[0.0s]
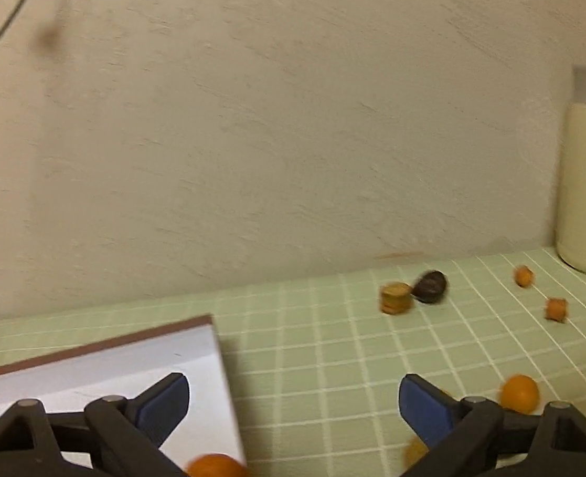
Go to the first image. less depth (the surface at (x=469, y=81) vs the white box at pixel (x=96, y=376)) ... the white box at pixel (x=96, y=376)
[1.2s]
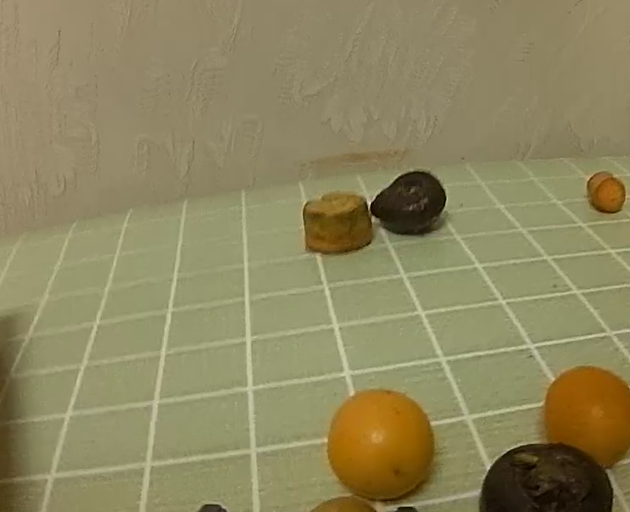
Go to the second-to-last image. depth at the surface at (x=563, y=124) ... 45 cm
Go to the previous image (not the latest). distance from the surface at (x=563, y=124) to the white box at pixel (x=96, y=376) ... 67 cm
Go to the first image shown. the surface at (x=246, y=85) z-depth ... 45 cm
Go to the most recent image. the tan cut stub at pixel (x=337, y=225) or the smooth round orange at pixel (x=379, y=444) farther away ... the tan cut stub
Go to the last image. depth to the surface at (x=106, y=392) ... 25 cm
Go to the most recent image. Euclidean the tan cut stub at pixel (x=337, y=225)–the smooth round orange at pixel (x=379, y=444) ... 17 cm
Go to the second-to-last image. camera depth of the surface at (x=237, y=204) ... 49 cm
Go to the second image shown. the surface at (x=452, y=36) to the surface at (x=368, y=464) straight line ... 34 cm
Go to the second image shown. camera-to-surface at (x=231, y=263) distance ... 33 cm
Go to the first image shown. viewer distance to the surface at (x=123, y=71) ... 43 cm
